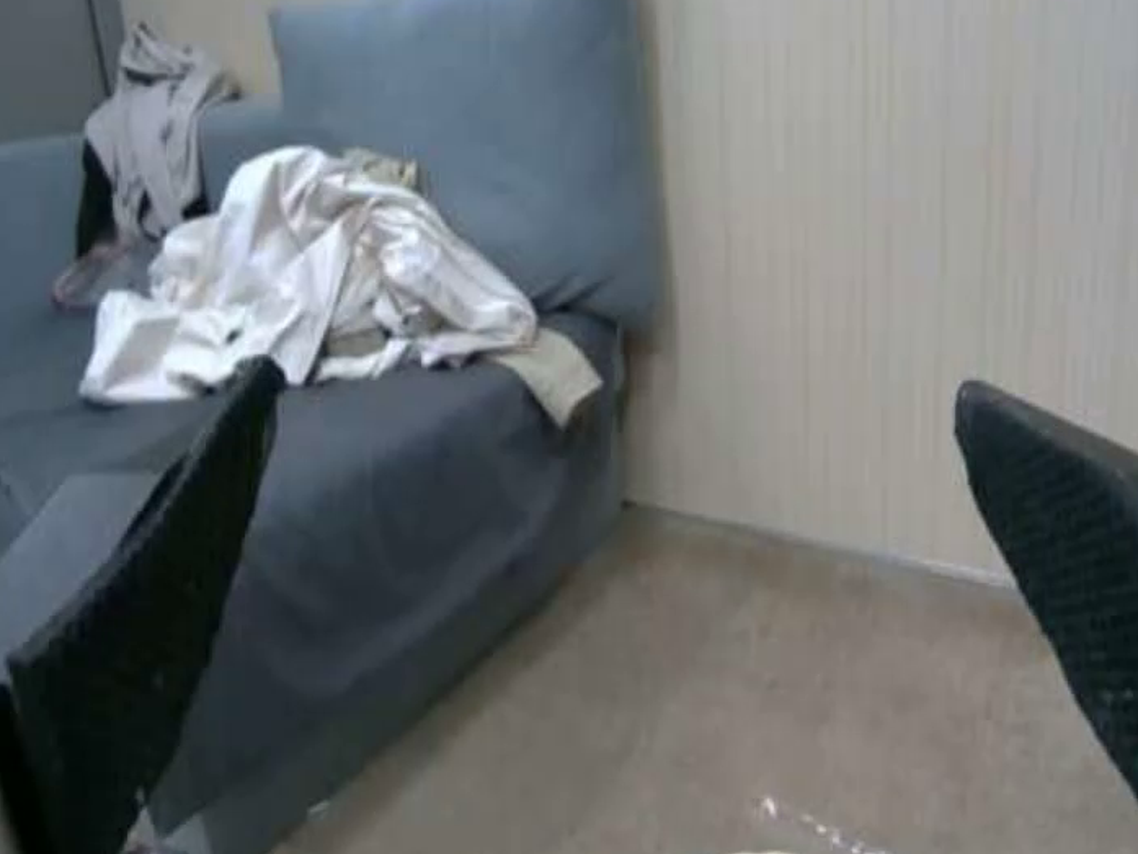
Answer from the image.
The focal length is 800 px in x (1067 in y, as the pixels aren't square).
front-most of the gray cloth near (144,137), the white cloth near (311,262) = white cloth
